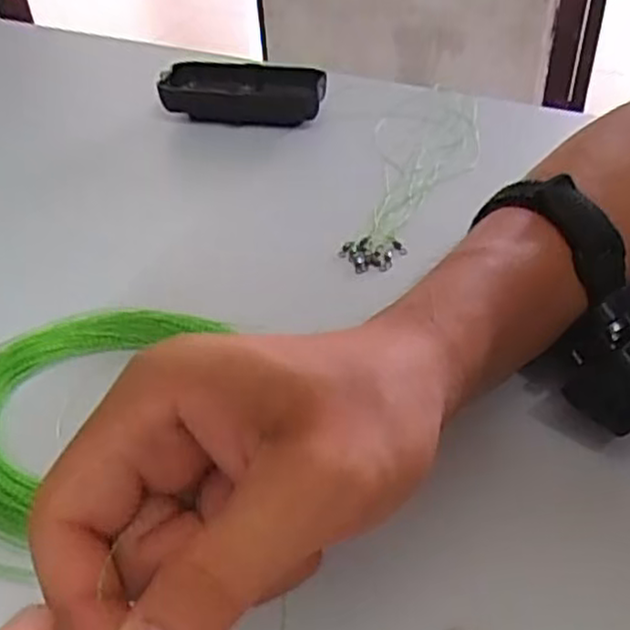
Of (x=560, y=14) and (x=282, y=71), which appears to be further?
(x=560, y=14)

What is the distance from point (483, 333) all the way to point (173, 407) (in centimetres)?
10.2

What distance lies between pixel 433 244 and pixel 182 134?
22.9cm

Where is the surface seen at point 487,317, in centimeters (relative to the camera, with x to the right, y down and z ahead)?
(5.6, 0.1, 23.1)

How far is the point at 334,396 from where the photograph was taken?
0.187m

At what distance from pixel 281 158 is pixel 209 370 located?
15.09 inches

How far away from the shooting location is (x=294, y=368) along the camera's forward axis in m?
0.190

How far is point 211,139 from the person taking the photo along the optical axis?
0.540 metres

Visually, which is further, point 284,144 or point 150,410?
point 284,144

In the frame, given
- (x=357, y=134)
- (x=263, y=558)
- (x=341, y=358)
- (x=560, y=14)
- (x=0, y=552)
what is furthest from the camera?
(x=560, y=14)

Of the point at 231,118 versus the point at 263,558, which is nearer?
the point at 263,558

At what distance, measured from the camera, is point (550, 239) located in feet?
0.873

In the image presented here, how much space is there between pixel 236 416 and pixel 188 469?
2.0cm

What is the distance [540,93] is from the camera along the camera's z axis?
1.520m

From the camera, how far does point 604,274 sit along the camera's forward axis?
0.281 meters

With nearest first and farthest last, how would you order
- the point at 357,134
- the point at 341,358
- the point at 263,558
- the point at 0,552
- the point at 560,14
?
the point at 263,558
the point at 341,358
the point at 0,552
the point at 357,134
the point at 560,14

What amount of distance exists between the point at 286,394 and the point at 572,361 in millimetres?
147

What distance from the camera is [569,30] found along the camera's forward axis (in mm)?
1407

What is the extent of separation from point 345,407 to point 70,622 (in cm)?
8.2

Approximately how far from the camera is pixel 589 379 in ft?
0.905

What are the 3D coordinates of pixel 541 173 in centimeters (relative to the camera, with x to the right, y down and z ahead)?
(9.7, -6.0, 30.9)

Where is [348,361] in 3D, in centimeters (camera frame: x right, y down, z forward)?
(1.0, 1.3, 20.0)

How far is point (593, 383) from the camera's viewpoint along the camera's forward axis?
27.4 cm
